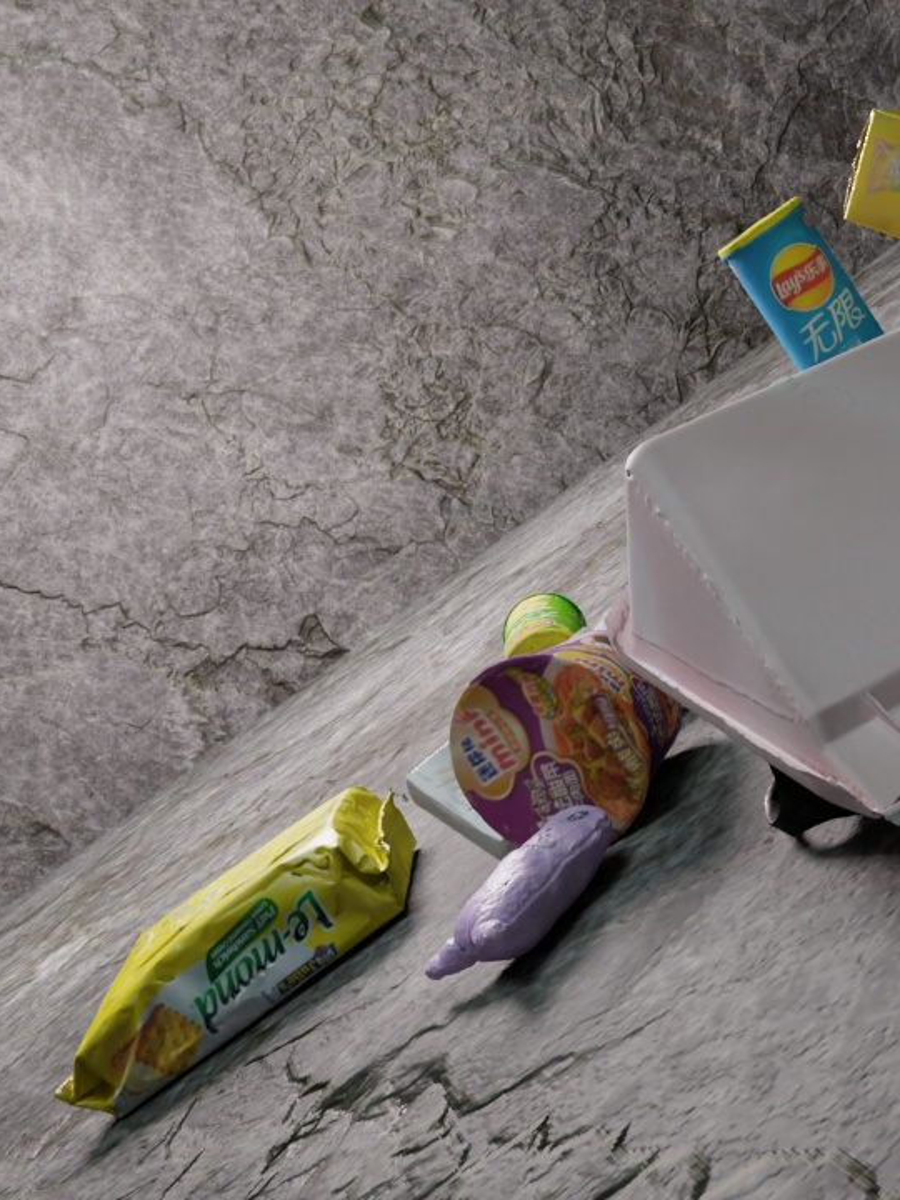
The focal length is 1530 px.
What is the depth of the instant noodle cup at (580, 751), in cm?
82.2
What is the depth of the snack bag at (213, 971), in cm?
97.5
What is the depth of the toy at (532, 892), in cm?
73.0
